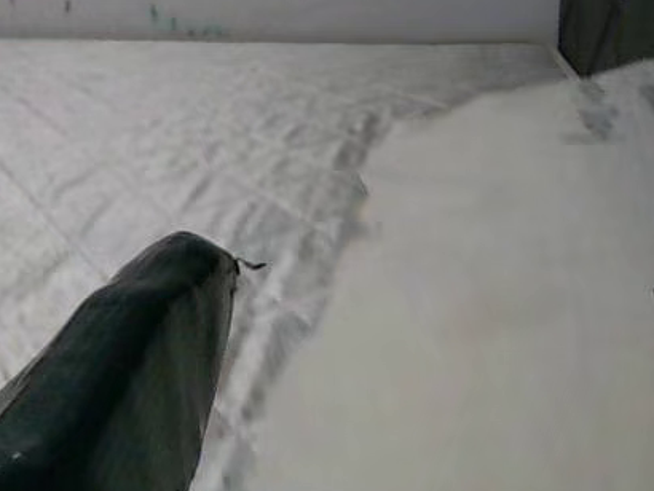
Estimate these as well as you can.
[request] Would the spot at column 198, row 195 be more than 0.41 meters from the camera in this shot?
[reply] Yes.
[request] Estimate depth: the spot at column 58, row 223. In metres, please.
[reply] 0.689 meters.
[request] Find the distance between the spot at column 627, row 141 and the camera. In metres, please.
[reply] 0.335 meters.
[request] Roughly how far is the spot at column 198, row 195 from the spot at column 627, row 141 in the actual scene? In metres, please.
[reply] 0.498 meters.
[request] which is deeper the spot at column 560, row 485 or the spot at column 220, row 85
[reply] The spot at column 220, row 85.
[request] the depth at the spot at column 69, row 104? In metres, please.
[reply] 1.045 meters.
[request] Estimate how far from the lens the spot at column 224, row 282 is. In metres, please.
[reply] 0.100 meters.
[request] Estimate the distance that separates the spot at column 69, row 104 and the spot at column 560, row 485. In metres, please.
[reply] 1.019 meters.
